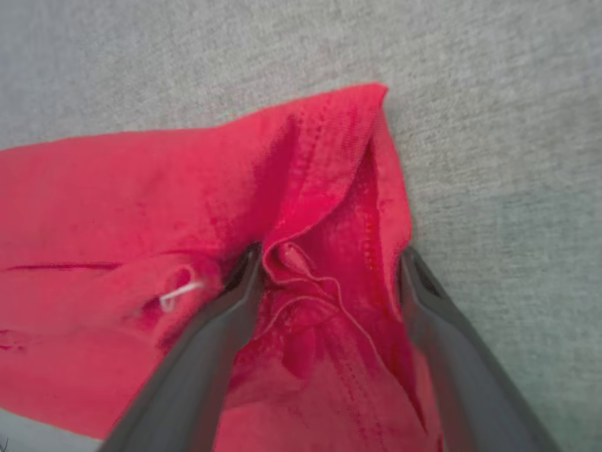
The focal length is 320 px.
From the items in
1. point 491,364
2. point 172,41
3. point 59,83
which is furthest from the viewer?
point 59,83

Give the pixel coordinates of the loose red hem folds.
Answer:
(98, 198)

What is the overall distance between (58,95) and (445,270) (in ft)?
0.580

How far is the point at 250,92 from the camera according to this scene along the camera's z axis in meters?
0.102

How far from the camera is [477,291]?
0.085 meters

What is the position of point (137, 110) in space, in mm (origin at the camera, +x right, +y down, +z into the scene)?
(-63, -45, 125)

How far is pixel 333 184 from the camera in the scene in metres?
0.089

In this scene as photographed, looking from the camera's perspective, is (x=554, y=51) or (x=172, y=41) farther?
(x=172, y=41)

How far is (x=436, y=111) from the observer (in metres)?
0.080

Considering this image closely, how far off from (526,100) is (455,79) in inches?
0.67

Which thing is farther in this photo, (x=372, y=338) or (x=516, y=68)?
(x=372, y=338)

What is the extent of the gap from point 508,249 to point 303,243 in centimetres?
5.7

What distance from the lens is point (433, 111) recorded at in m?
0.080

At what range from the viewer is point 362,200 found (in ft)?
0.300

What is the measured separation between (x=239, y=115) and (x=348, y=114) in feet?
0.134

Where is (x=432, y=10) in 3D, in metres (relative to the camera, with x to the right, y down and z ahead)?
(0.033, -0.054, 0.076)

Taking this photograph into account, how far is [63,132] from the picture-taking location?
148mm

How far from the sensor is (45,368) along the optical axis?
0.539 feet
